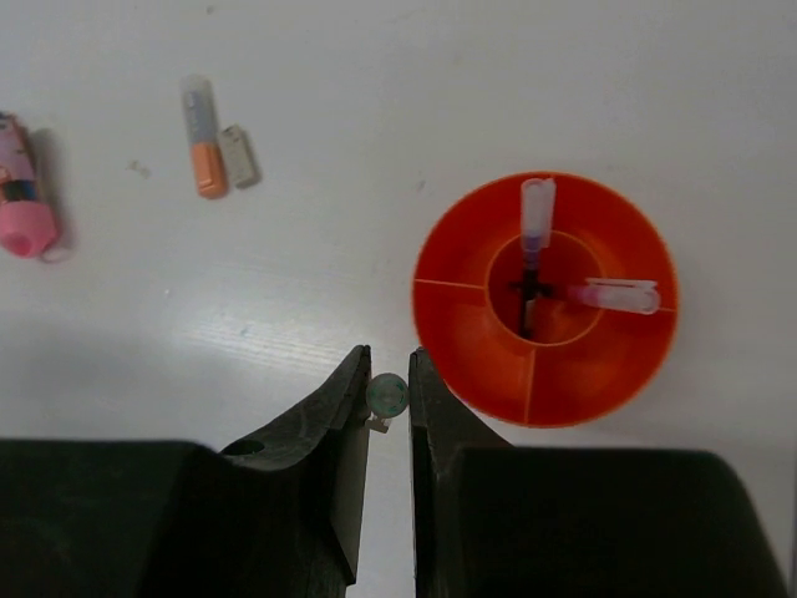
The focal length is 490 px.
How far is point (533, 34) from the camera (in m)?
0.408
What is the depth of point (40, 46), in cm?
48.5
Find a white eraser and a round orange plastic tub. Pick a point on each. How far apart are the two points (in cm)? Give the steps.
White eraser: at (237, 155), depth ≈ 41.9 cm
Round orange plastic tub: at (590, 358), depth ≈ 33.0 cm
Offset across the image ≈ 31.7 cm
Depth offset = 41.9 − 33.0 = 8.9 cm
Straight-line distance = √(offset across the image² + depth offset²) = √(31.7² + 8.9²) = 32.9 cm
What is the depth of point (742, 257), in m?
0.354
